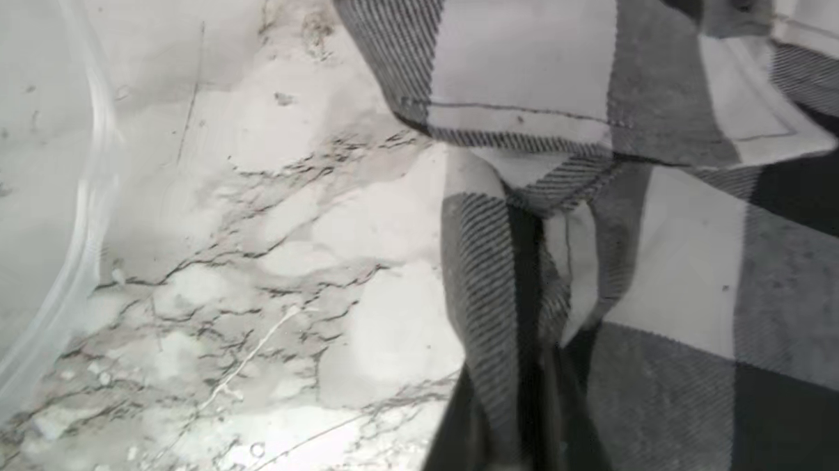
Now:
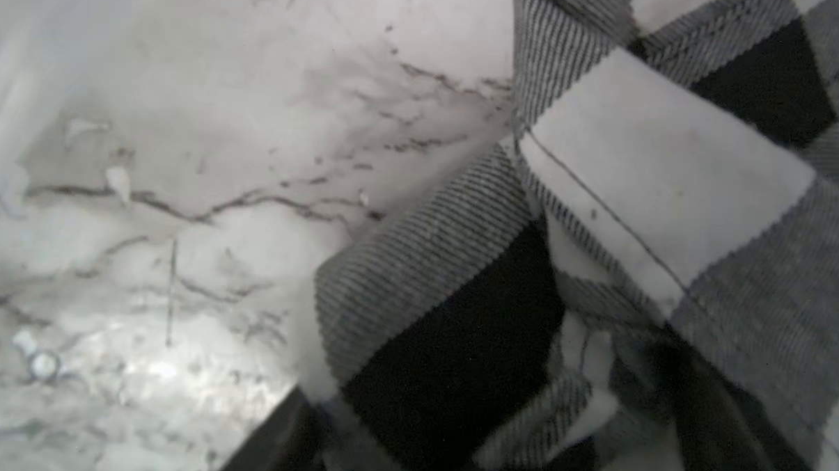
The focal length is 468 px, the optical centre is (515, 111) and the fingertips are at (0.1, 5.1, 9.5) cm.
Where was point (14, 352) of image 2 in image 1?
[89, 375]
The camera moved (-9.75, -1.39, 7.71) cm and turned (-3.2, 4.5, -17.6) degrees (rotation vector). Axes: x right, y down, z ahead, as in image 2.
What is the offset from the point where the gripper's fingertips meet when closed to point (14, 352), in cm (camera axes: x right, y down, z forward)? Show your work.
Same point in image 1: (89, 375)
Lens distortion: small, but non-square pixels can throw off triangulation
Depth ≈ 8.8 cm
Right of the camera ≈ -9.4 cm
Down from the camera ≈ 4.3 cm
Offset = (right, down, depth) − fingertips = (-9.4, 4.3, 8.8) − (0.1, 5.1, 9.5) = (-9.5, -0.8, -0.7) cm
If I closed now, would that point be between the fingertips? no
